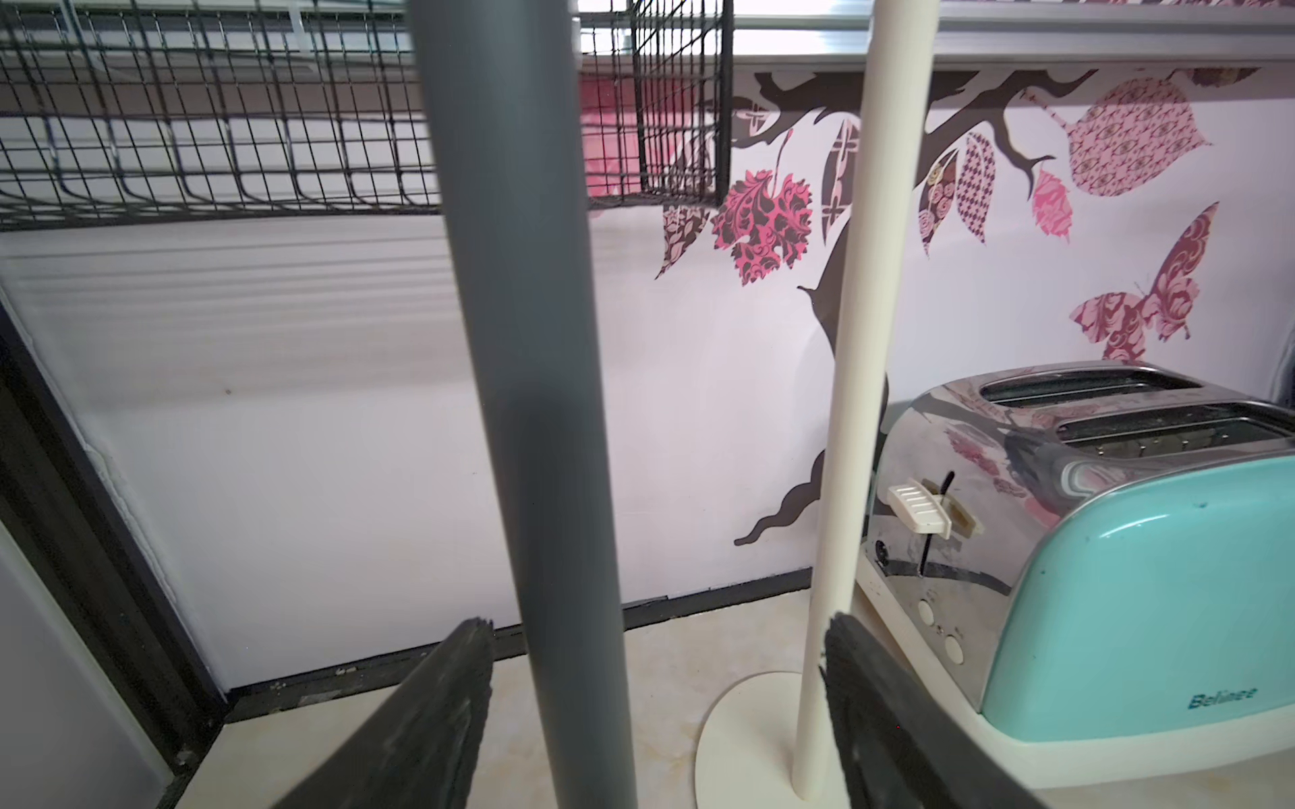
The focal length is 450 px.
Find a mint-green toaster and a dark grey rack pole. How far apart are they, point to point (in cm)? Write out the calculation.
Mint-green toaster: at (1099, 594), depth ≈ 22.7 cm
Dark grey rack pole: at (550, 428), depth ≈ 6.7 cm
Gap across the image ≈ 25.8 cm
Depth gap = 22.7 - 6.7 = 16.0 cm
Total distance = √(gap across the image² + depth gap²) = √(25.8² + 16.0²) = 30.4 cm
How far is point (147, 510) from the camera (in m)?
0.302
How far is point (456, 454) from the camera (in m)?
0.346
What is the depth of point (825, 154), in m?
0.344
